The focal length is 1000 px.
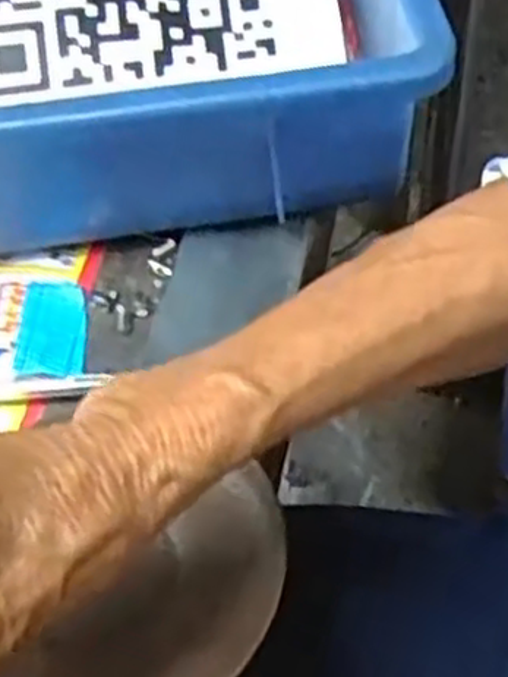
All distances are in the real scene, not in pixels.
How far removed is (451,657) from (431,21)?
9.37 inches

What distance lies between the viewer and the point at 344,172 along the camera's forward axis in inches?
15.67

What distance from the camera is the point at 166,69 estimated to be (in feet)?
1.538

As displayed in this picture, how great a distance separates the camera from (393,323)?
279 mm

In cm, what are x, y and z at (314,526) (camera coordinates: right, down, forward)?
(2.4, 7.5, 39.6)

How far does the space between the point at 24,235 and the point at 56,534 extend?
20.7 centimetres

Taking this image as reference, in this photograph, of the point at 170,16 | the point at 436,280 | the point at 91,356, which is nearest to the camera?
the point at 436,280

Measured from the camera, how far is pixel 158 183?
15.50 inches

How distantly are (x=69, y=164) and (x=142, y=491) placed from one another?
0.169m

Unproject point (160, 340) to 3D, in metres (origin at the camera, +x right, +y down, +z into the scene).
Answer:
(-0.036, 0.001, 0.386)

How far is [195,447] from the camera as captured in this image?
0.254 m

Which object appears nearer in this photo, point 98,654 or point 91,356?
point 98,654

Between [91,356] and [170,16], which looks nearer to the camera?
[91,356]

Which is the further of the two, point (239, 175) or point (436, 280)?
point (239, 175)

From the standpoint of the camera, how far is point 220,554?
311 mm

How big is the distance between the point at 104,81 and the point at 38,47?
3.6 centimetres

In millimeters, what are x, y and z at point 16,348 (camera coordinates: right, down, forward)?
(-92, 4, 392)

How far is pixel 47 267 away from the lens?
0.423 metres

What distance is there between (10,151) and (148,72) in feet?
0.406

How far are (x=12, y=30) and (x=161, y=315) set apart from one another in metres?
0.174

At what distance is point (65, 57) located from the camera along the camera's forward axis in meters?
0.471

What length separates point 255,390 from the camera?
26.3 cm

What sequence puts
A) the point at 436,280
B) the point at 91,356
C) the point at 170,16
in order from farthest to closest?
the point at 170,16
the point at 91,356
the point at 436,280
